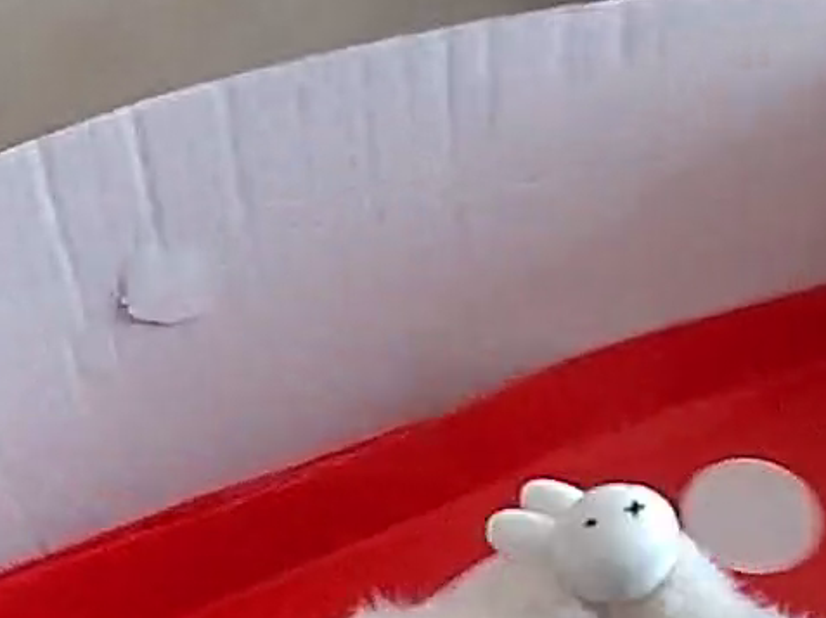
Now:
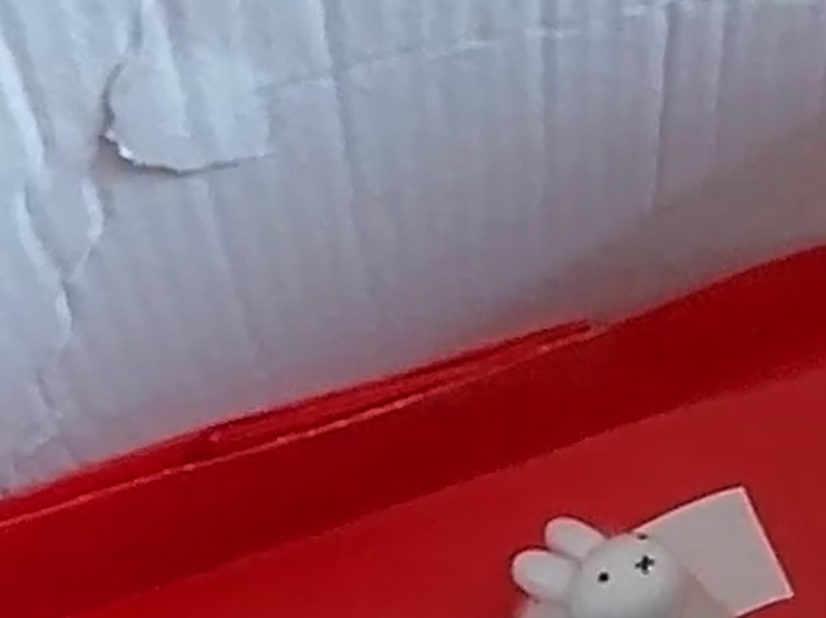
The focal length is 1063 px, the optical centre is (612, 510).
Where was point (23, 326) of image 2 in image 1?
[63, 426]
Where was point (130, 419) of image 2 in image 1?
[131, 496]
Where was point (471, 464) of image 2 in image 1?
[362, 528]
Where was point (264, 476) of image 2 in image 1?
[221, 537]
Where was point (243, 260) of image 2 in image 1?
[203, 382]
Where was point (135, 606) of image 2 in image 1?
out of view
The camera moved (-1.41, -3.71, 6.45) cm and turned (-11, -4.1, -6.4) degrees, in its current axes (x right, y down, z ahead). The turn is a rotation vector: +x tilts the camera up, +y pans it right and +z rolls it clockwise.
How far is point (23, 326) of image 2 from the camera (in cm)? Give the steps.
Match in image 1: (63, 426)
Lens distortion: too large to triangulate
Estimated depth ≈ 10.7 cm
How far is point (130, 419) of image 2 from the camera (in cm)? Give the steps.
Match in image 1: (131, 496)
Lens distortion: too large to triangulate
Estimated depth ≈ 12.6 cm
